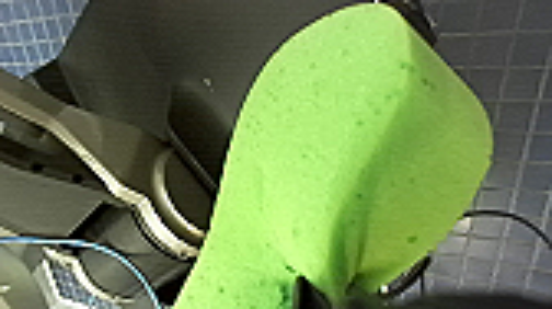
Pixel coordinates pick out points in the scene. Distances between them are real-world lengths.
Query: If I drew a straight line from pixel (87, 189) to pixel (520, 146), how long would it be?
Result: 61.8 centimeters.
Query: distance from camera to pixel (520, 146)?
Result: 47.3 centimeters.
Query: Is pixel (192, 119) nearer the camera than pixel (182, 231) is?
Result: No.
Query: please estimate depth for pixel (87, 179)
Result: 24.2 centimeters.
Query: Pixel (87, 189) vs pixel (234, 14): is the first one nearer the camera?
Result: Yes.
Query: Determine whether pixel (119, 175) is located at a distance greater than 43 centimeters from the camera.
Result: No.
